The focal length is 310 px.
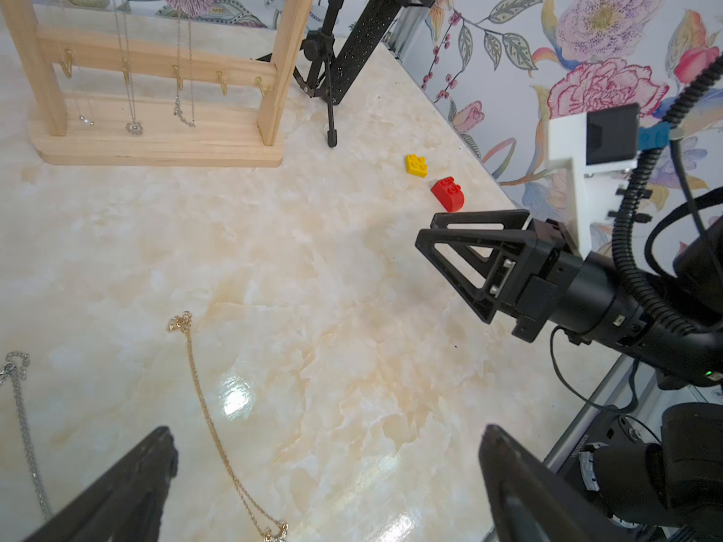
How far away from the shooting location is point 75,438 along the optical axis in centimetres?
19.2

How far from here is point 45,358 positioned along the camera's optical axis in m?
0.202

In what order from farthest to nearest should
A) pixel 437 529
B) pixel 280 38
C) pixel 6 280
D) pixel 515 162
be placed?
pixel 515 162 → pixel 280 38 → pixel 437 529 → pixel 6 280

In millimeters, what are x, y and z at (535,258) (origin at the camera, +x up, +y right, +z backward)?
(8, 108, -210)

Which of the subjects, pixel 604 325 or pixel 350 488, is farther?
pixel 350 488

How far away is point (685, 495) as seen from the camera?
0.919ft

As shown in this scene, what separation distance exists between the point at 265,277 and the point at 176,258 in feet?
0.273

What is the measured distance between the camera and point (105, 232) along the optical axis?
259 mm

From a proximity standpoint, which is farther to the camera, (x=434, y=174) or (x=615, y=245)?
(x=434, y=174)

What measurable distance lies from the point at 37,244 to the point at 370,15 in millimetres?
442

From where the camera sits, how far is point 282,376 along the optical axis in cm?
27.2

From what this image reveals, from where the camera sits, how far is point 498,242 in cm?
23.3

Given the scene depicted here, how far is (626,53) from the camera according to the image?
19.76 inches

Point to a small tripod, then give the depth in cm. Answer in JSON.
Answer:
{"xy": [363, 38], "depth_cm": 43.0}

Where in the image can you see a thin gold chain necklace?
[206,416]

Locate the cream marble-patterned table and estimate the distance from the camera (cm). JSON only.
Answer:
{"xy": [321, 285], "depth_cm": 33.5}

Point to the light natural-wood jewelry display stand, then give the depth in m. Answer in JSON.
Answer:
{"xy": [156, 150], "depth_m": 0.308}

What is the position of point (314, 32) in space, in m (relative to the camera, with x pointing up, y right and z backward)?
(0.293, -0.063, -0.405)

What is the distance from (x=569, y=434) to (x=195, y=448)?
0.396 metres

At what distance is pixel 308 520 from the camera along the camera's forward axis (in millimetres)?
233

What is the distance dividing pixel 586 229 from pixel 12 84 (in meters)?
0.525

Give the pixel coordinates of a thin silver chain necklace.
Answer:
(25, 430)
